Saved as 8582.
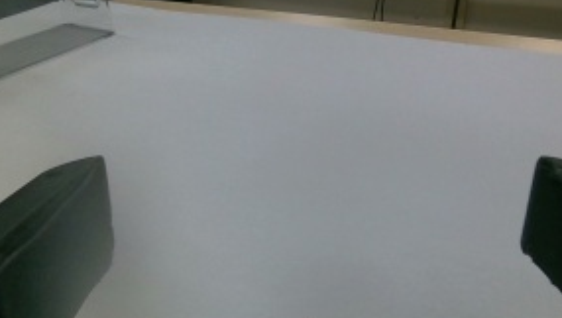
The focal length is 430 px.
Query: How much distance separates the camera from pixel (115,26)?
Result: 51.6 cm
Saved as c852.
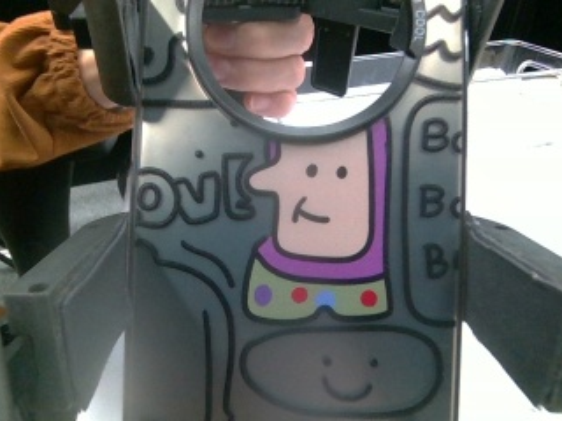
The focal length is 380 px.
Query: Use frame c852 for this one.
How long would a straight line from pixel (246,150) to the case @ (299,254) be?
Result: 2.9 cm
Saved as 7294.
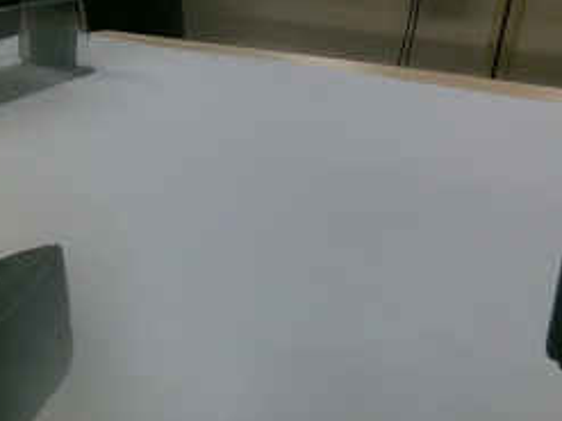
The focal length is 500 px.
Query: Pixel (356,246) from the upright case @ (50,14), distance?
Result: 36.3 cm
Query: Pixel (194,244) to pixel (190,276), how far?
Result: 2.5 cm
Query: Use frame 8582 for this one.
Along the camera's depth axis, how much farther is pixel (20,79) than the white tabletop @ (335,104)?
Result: 7.6 cm
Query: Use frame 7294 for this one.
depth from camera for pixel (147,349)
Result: 18.6 cm
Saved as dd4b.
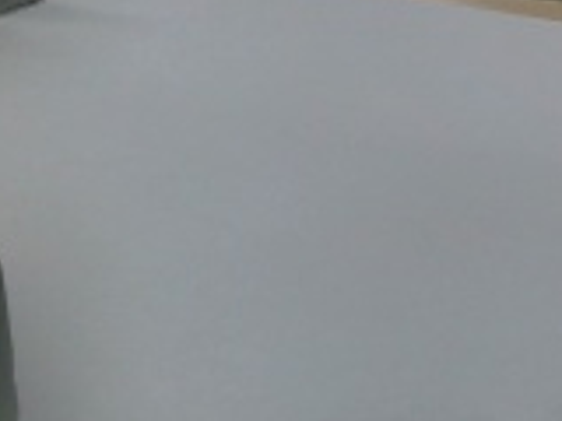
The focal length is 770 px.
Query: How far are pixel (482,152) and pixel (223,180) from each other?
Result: 10.2 cm
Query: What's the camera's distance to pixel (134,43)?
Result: 42.7 cm
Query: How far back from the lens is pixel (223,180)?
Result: 29.3 cm
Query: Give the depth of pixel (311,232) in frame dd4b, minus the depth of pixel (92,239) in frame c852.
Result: 18.4 cm
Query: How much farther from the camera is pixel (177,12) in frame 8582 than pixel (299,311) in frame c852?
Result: 46.8 cm
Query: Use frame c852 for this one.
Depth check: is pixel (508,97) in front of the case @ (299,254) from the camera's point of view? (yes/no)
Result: no
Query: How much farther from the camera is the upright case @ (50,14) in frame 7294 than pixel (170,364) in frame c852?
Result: 35.2 cm
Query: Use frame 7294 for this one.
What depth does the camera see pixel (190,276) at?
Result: 22.2 cm
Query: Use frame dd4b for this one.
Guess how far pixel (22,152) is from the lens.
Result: 32.2 cm
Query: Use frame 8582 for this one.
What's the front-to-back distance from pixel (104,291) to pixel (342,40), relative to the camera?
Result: 24.1 cm
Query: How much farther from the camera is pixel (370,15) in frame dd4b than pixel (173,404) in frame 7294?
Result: 28.0 cm
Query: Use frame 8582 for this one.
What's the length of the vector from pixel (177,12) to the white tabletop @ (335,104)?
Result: 32.9 cm
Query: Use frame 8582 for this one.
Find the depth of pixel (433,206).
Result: 21.9 cm
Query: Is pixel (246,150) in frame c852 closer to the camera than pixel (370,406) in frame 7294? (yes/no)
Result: yes
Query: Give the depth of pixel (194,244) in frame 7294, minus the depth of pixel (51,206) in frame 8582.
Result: 17.4 cm
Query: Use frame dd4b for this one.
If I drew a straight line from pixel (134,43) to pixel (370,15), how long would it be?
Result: 13.5 cm
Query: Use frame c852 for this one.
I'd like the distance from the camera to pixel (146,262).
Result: 8.2 cm
